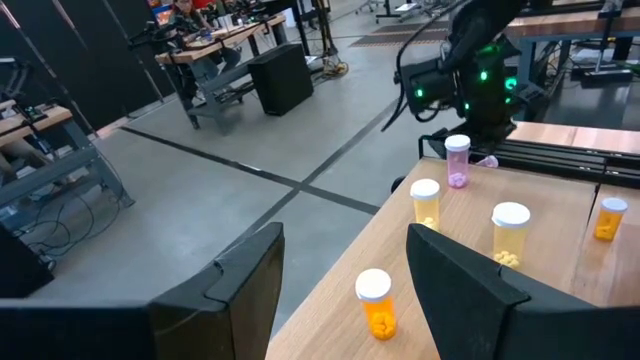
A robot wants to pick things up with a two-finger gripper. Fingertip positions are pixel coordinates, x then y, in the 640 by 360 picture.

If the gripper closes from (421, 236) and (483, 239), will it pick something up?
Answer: No

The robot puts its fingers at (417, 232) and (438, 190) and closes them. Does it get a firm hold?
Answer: Yes

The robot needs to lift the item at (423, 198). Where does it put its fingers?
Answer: [[400, 209], [454, 207]]

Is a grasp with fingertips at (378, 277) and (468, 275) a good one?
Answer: No

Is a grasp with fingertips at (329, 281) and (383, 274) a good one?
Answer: No

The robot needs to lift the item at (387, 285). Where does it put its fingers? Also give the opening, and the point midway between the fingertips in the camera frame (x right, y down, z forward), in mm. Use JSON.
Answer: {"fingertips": [[349, 312], [408, 299]], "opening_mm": 48, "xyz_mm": [45, 98, 256]}

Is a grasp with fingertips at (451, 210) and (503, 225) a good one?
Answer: No

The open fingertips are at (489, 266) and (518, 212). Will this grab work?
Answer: Yes

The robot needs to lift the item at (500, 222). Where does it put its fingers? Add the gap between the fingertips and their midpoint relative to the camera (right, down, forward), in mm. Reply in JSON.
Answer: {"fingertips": [[478, 233], [540, 243]], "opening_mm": 47, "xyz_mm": [160, 48, 276]}

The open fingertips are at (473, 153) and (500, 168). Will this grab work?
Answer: No

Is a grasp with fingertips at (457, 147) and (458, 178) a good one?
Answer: Yes

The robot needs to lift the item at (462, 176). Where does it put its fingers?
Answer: [[445, 155], [469, 169]]

